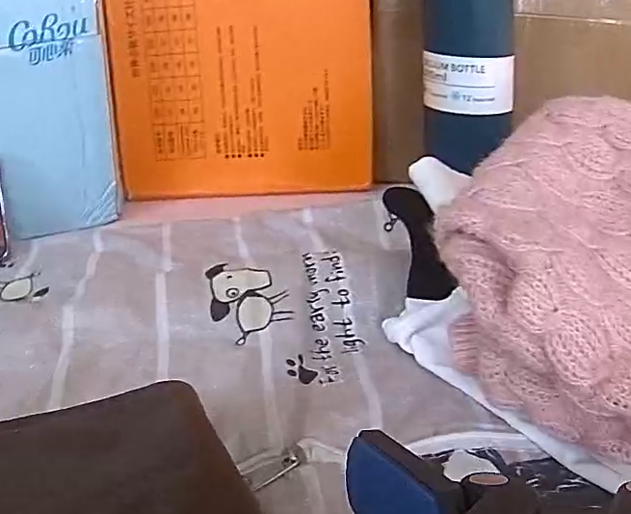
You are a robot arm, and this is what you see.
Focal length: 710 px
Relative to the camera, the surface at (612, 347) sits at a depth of twenty-three centimetres.
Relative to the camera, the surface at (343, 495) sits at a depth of twenty-four centimetres.
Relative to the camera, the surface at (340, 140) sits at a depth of fifty-four centimetres.
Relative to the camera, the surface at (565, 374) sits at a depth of twenty-three centimetres.
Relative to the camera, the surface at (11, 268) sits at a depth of forty-one centimetres.
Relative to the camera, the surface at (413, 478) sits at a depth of eleven centimetres.
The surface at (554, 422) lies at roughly twenty-five centimetres from the camera.
